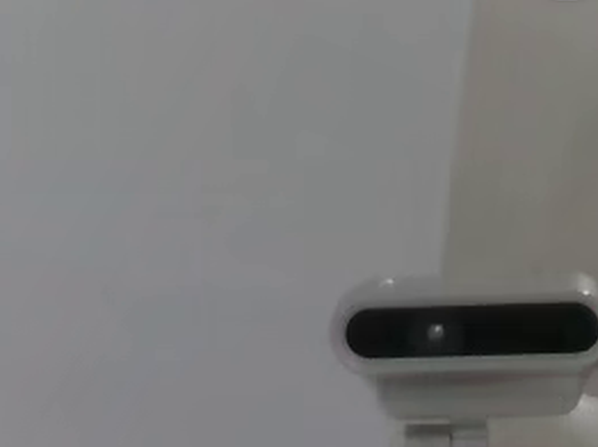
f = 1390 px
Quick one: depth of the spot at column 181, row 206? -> 87.6 centimetres
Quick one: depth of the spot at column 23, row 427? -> 87.6 centimetres
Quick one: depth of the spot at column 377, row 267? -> 87.3 centimetres
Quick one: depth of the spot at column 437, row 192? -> 87.5 centimetres
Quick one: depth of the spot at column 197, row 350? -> 87.3 centimetres
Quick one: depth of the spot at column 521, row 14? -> 197.6 centimetres
